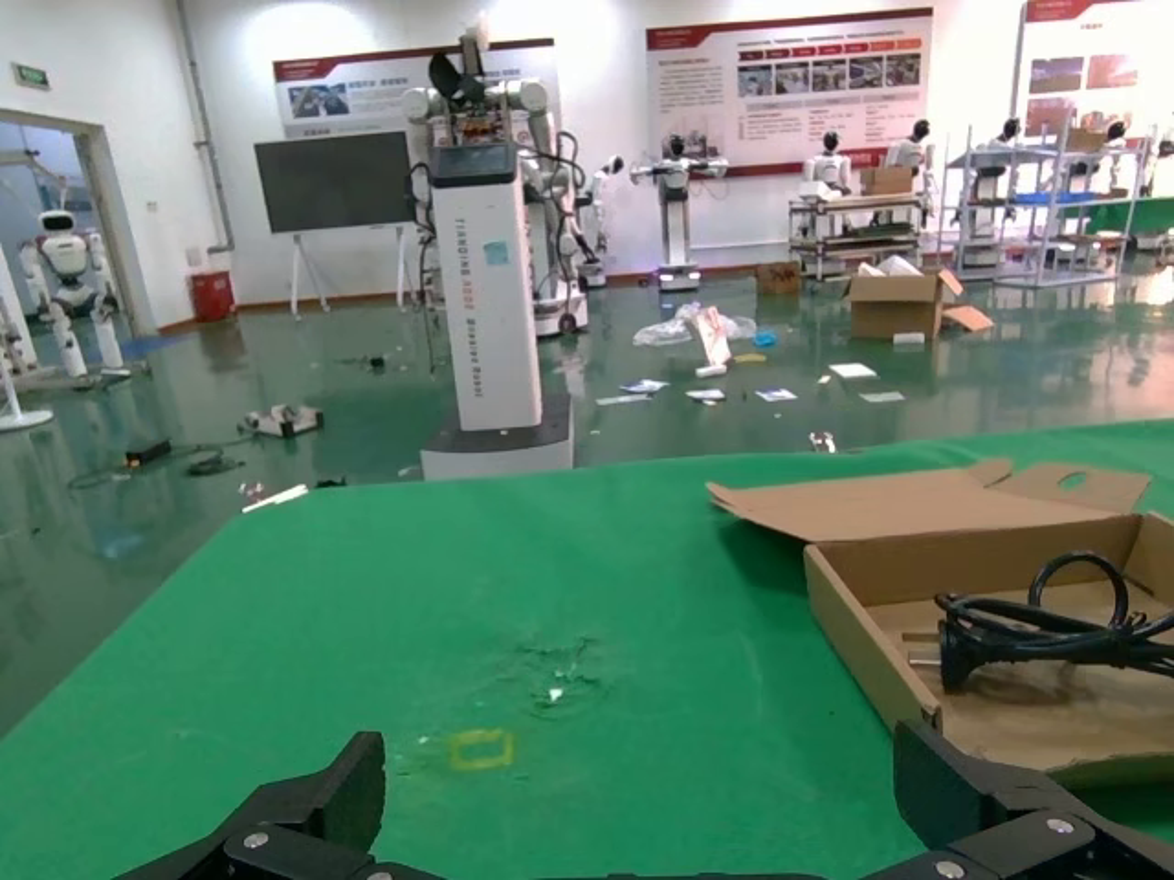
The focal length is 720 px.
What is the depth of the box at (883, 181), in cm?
533.6
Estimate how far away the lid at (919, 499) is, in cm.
54.0
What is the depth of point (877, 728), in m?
0.396
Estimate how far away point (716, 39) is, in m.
5.836
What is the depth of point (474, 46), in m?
2.852
